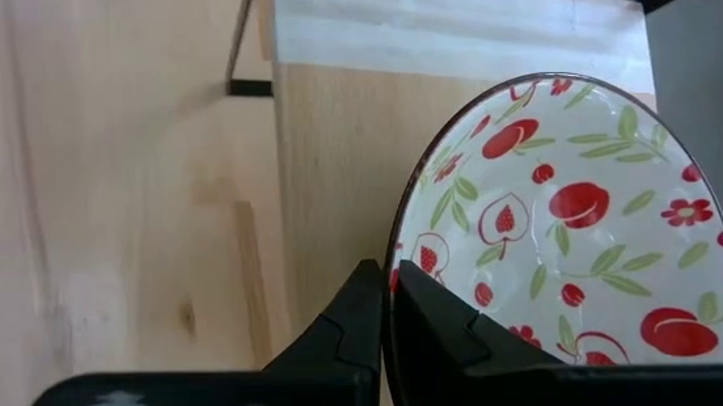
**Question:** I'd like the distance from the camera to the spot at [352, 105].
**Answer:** 0.154 m

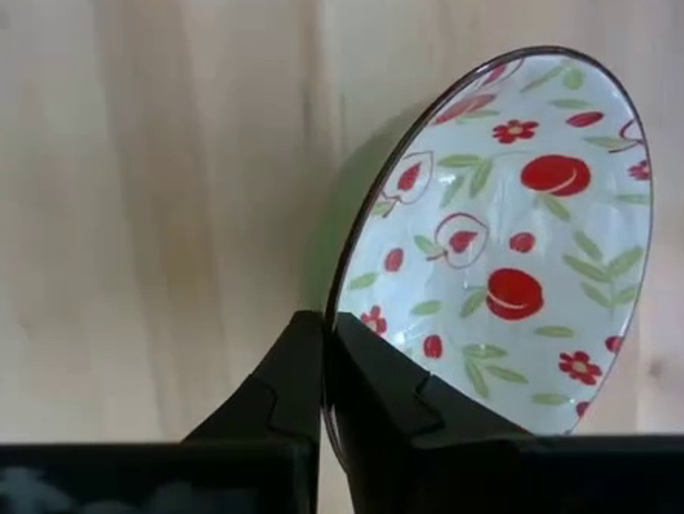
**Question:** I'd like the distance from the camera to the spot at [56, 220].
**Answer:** 0.144 m

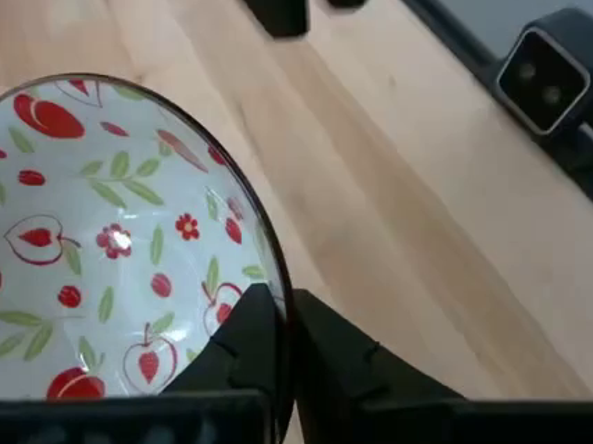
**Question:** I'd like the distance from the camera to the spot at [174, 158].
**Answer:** 0.128 m

